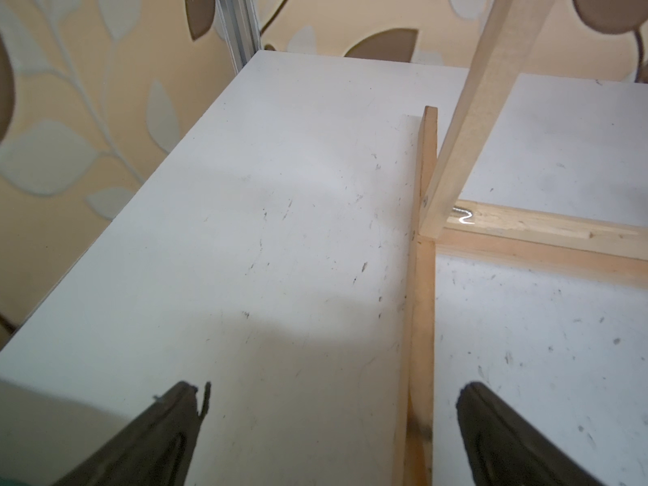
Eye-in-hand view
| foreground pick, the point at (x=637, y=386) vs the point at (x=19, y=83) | point at (x=637, y=386) |
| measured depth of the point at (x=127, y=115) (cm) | 26.9 |
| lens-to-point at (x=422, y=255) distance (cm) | 16.5 |
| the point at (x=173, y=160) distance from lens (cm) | 26.6 |
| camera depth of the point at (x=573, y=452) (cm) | 12.6 |
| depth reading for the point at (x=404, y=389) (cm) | 13.5 |
